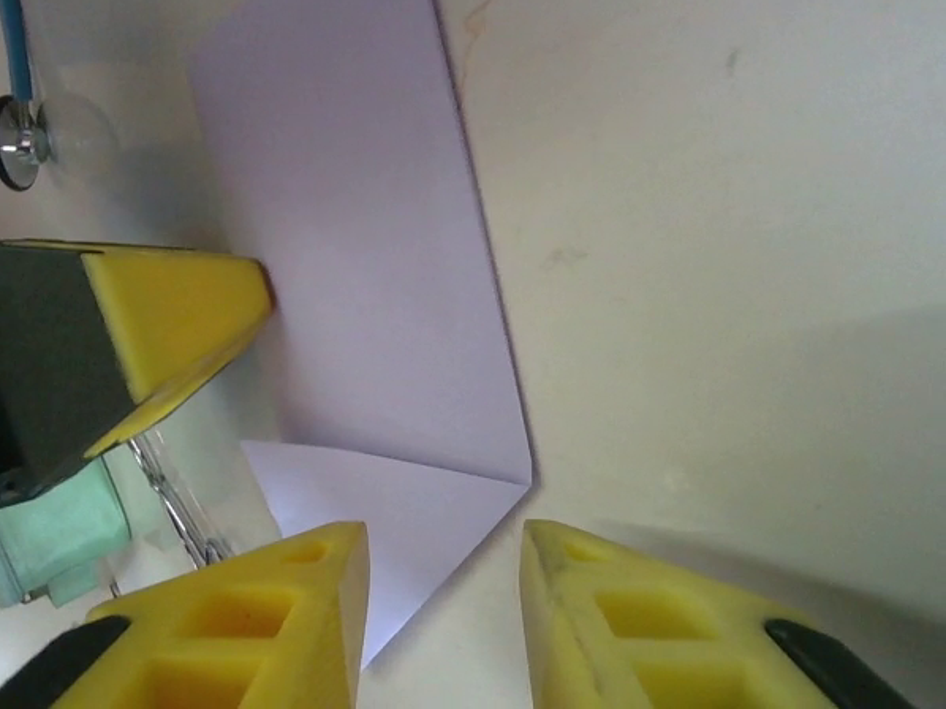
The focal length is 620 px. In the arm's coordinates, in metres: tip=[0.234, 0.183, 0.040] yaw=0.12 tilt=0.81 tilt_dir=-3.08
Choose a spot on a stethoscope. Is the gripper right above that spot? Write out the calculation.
Stethoscope: pixel (16, 127)
Going straight down, the gripper lands at: (565, 468)
Error right in the picture ≈ -0.314 m
Error up in the picture ≈ 0.036 m
Picture right, in the arm's axes = (cos(yaw), sin(yaw)) = (cos(0.12), sin(0.12)) = (0.993, 0.120)
Picture up, in the arm's axes = (-sin(yaw), cos(yaw)) = (-0.120, 0.993)
Move = error right * picture right + error up * picture up = -0.314 * (0.993, 0.120) + 0.036 * (-0.120, 0.993) = (-0.316, -0.002) m
Target = tip + move = (0.234, 0.183) + (-0.316, -0.002) = (-0.082, 0.181) m
Length of the move = sqrt((-0.316)^2 + (-0.002)^2) = 0.316 m
Lined up (within 0.02 m)? 0.316 >= 0.02, so no
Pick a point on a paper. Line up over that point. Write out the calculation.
Paper: pixel (325, 90)
Going straight down, the gripper lands at: (565, 468)
Error right in the picture ≈ -0.068 m
Error up in the picture ≈ 0.061 m
Picture right, in the arm's axes = (cos(yaw), sin(yaw)) = (cos(0.12), sin(0.12)) = (0.993, 0.120)
Picture up, in the arm's axes = (-sin(yaw), cos(yaw)) = (-0.120, 0.993)
Move = error right * picture right + error up * picture up = -0.068 * (0.993, 0.120) + 0.061 * (-0.120, 0.993) = (-0.075, 0.052) m
Target = tip + move = (0.234, 0.183) + (-0.075, 0.052) = (0.159, 0.235) m
Length of the move = sqrt((-0.075)^2 + 0.052^2) = 0.091 m
Lined up before moving (within 0.02 m)? 0.091 >= 0.02, so no
